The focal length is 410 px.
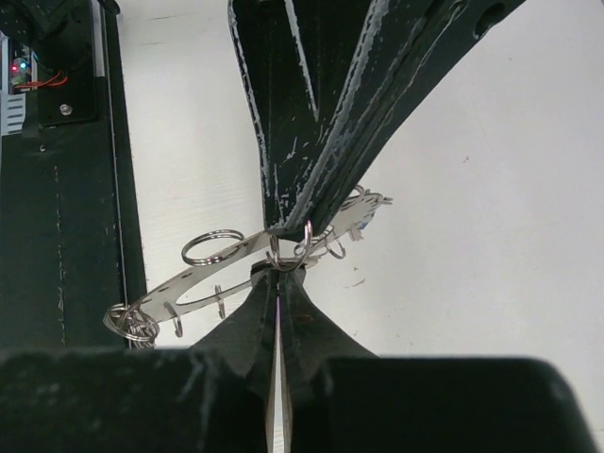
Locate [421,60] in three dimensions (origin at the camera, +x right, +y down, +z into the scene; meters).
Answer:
(0.031, -0.044, 0.109)

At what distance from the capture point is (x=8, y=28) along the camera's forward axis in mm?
423

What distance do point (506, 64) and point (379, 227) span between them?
308mm

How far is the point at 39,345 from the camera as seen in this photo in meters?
0.412

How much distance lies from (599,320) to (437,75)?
1.633ft

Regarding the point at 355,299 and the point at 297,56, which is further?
the point at 355,299

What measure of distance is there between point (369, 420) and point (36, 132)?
572mm

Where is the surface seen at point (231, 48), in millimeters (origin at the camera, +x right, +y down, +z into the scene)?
(-95, -238, 542)

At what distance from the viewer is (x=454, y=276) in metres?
0.479

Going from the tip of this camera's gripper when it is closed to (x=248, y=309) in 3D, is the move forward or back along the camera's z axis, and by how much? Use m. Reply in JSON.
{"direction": "back", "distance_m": 0.048}

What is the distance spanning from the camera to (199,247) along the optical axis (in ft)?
1.505

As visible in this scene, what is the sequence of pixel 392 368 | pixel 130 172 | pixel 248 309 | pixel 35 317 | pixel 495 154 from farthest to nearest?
pixel 495 154
pixel 130 172
pixel 35 317
pixel 248 309
pixel 392 368

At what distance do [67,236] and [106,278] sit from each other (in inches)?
2.70

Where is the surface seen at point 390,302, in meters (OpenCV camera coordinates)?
(0.098, 0.086, 0.462)

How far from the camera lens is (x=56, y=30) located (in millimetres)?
450

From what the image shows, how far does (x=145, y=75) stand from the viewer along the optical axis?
519 millimetres

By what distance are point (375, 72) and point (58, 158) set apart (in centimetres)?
48.4

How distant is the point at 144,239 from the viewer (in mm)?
456

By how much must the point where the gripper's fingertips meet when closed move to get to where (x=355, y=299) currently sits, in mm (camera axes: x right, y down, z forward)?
(68, 63, 310)

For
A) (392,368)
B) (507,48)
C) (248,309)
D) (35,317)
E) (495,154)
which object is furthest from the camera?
(507,48)

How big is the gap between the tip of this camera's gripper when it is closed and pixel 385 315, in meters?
0.334

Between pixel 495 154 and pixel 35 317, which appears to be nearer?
pixel 35 317

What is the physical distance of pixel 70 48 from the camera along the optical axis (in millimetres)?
490

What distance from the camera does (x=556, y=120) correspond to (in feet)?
1.822

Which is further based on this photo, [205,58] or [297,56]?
[205,58]

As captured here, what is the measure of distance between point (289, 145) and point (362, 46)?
0.121 ft

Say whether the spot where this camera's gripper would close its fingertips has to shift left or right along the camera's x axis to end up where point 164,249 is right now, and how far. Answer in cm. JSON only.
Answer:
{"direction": "left", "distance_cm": 14.7}
